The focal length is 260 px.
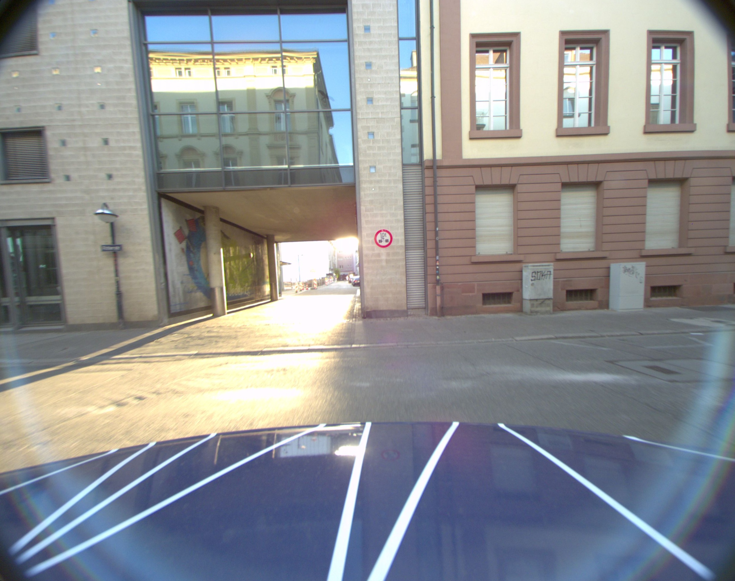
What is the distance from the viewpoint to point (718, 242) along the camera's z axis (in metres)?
8.16

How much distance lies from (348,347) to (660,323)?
8390 millimetres

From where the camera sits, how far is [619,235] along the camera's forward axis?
316 inches

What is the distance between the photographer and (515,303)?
8073 millimetres

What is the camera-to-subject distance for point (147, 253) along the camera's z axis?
25.3ft

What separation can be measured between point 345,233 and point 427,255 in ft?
30.7

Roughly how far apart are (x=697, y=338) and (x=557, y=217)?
427cm

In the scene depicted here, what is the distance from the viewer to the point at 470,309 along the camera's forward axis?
803 centimetres

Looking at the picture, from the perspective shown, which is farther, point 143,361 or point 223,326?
point 223,326

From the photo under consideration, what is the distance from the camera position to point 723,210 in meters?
8.11

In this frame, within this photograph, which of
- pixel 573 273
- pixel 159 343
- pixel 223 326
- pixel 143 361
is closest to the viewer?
pixel 143 361

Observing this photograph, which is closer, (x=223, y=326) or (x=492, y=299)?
(x=492, y=299)

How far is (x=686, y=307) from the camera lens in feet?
26.9

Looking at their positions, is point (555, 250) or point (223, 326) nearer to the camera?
point (555, 250)

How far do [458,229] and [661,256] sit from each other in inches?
254

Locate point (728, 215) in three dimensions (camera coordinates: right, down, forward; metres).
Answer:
(11.25, -2.45, 8.09)

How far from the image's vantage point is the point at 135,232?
302 inches

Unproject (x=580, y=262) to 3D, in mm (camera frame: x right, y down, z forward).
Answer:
(6566, -959, 7995)

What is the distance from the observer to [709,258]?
821cm

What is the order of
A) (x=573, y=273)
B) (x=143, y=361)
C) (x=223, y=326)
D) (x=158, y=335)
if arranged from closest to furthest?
(x=143, y=361) → (x=158, y=335) → (x=573, y=273) → (x=223, y=326)

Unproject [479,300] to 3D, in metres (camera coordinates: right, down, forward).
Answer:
(3.43, 0.21, 8.02)

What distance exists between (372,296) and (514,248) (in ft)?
15.6

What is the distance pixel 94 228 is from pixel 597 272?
15.4 m
